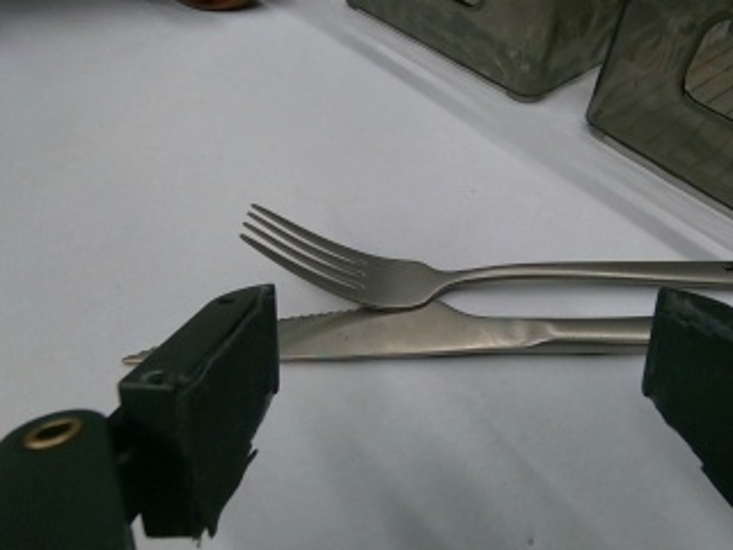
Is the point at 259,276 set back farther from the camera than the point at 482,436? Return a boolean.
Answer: true
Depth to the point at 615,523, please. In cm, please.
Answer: 11.4 centimeters
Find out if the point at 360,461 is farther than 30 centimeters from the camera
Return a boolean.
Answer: false
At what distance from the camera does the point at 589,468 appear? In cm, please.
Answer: 12.2 centimeters
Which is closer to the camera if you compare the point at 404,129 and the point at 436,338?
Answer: the point at 436,338
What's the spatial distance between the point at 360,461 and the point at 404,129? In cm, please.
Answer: 14.5 centimeters
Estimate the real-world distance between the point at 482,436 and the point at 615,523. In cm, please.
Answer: 3.7 centimeters
